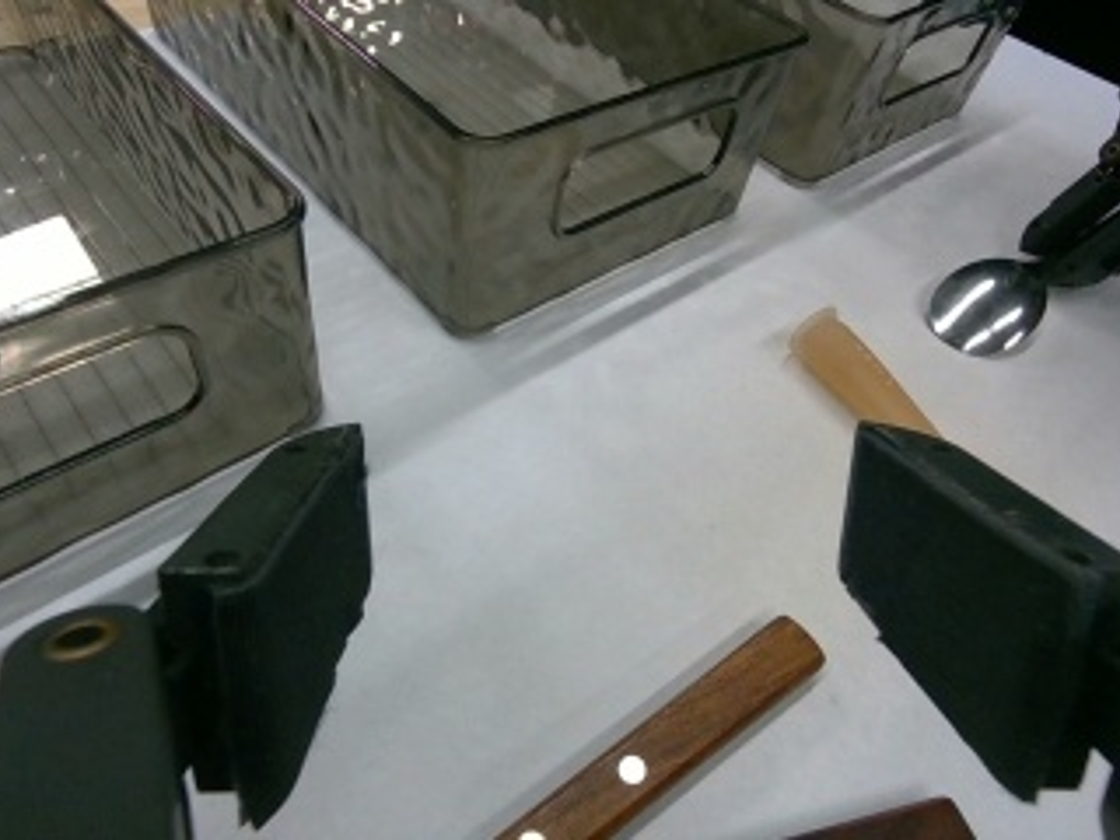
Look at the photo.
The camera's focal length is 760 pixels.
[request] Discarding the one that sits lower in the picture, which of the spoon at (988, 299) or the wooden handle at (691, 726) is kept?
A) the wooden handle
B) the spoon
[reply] B) the spoon
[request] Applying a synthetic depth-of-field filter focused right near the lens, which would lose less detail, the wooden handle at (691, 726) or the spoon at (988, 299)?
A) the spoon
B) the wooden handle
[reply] B) the wooden handle
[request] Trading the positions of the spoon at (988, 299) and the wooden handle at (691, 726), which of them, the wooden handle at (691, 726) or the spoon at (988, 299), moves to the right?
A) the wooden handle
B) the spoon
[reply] A) the wooden handle
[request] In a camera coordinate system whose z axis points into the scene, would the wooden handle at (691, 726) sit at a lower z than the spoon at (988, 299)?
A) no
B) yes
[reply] B) yes
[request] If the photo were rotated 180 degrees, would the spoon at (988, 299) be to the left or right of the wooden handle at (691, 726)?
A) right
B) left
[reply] B) left
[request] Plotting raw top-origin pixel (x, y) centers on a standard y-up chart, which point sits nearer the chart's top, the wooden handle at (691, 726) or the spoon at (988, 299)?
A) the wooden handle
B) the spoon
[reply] A) the wooden handle
